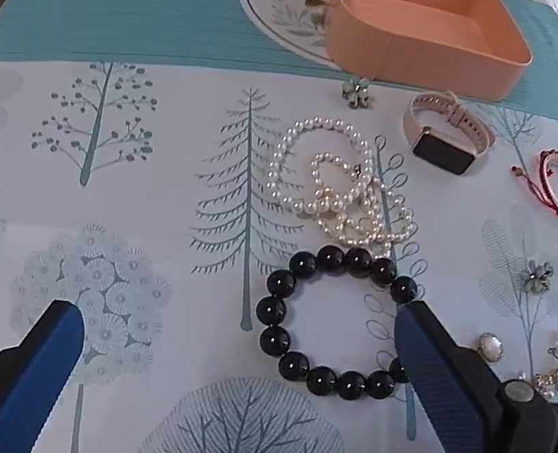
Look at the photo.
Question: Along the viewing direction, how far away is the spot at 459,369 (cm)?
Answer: 8.3cm

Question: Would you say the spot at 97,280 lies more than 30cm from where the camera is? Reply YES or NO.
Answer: NO

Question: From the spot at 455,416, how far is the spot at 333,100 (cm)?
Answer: 24.4cm

